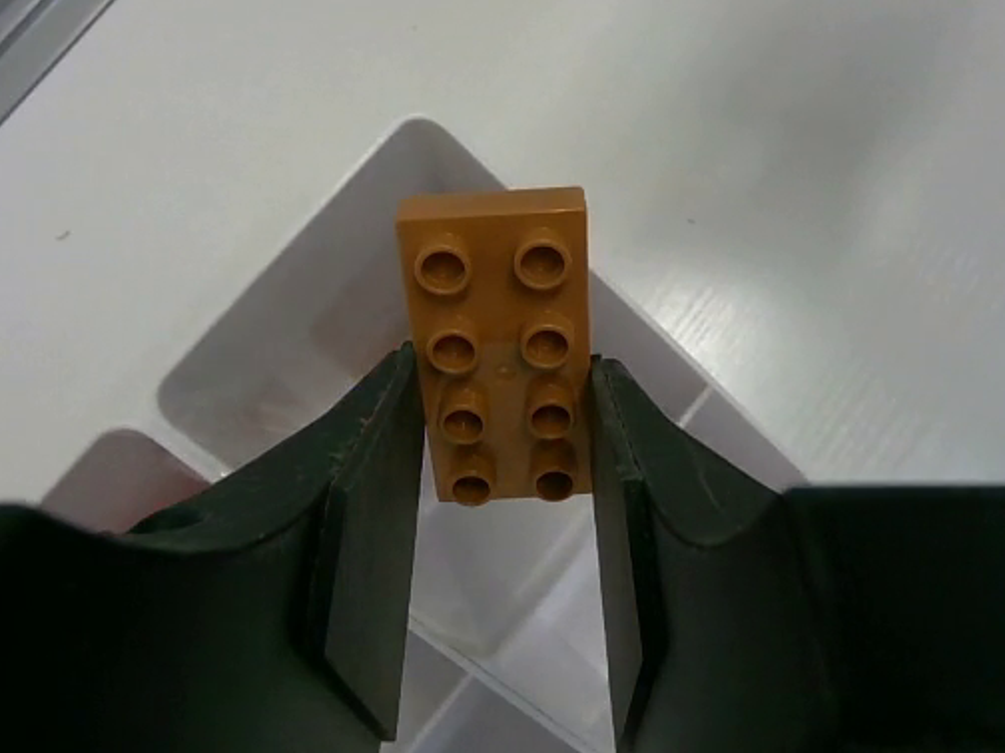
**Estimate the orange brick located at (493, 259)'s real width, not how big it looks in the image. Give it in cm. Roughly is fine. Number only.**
3

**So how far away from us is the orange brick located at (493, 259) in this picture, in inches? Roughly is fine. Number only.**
5

